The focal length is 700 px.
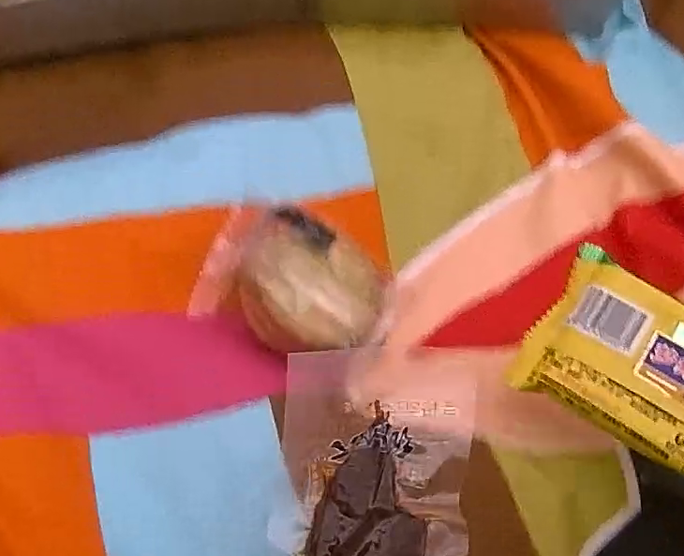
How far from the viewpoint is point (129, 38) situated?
0.30 metres

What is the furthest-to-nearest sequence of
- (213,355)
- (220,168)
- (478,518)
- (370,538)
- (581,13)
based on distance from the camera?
(581,13), (220,168), (213,355), (478,518), (370,538)

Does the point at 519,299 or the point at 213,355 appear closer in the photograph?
the point at 213,355

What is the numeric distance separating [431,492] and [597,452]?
9.1cm

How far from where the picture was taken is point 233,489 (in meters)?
0.20

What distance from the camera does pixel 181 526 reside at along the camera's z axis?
7.47 inches

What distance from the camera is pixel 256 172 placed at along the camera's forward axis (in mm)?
271

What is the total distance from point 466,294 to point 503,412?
6.1 cm

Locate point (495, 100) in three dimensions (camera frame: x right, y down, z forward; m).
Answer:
(0.071, -0.087, 0.324)

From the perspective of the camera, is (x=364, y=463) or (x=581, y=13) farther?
(x=581, y=13)

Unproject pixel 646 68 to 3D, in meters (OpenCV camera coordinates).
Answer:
(0.168, -0.125, 0.361)

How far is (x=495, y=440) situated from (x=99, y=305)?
139 mm

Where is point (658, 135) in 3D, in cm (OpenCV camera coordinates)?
(15.7, -7.8, 32.6)

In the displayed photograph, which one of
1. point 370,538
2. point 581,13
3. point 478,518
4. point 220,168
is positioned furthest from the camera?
point 581,13

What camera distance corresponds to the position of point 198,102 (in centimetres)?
28.8

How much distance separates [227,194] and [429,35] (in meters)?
0.15

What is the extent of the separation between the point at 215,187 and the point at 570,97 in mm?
179

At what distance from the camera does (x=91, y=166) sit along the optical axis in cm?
26.5

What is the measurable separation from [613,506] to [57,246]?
8.22 inches

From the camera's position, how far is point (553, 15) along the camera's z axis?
35.3 cm

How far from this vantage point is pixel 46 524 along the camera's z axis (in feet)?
0.59

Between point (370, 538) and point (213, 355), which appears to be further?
point (213, 355)

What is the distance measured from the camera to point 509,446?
218 mm
